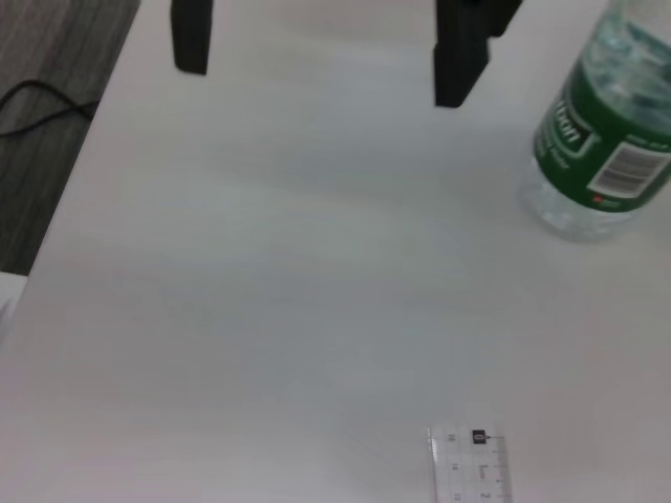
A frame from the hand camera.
[INFO] the surface at [226, 73]/the surface at [598, 341] farther from lens: the surface at [226, 73]
[INFO] depth at the surface at [223, 431]: 0.24 meters
[INFO] the surface at [383, 79]-the surface at [197, 257] closer to camera: the surface at [197, 257]
[INFO] the surface at [52, 85] to the surface at [226, 73] straight line: 1.01 meters
[INFO] farther from camera (the surface at [52, 85] vs the surface at [16, 339]): the surface at [52, 85]
